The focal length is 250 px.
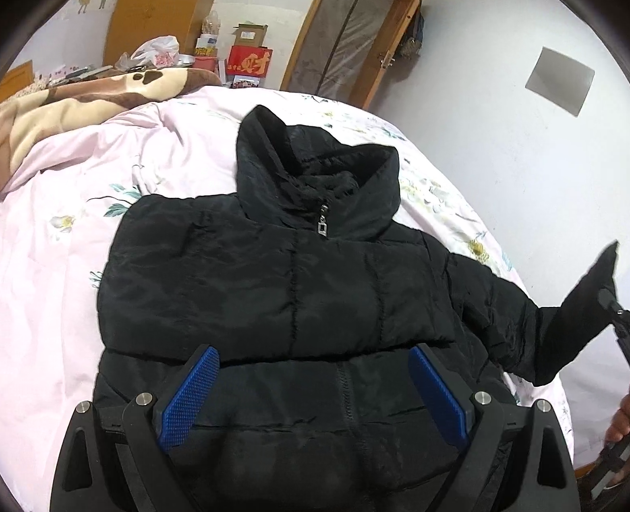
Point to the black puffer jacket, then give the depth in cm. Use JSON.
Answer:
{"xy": [276, 284], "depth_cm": 22.9}

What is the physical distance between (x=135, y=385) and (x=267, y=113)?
0.391m

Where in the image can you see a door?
(345, 46)

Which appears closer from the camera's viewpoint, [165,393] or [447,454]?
[165,393]

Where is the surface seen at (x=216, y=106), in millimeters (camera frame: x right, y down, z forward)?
(-311, -484, 645)

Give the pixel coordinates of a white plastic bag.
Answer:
(155,52)

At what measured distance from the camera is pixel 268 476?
0.125 metres

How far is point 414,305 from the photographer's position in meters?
0.279

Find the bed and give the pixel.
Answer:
[55,316]

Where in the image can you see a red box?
[250, 61]

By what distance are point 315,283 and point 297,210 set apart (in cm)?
12.5

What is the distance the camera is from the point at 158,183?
13.25 inches

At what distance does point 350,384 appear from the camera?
205 millimetres

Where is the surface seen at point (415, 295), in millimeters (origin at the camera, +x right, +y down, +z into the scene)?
(124, 47, 288)

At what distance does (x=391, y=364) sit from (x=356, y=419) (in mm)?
72

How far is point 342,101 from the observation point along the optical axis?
2.603 m

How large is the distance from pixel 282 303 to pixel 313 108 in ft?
3.031

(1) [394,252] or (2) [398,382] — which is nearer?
(2) [398,382]

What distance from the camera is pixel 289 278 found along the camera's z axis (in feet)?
0.779

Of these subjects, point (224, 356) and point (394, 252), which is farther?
point (394, 252)

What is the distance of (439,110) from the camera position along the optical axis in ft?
4.749

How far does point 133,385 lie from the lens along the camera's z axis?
0.462 feet
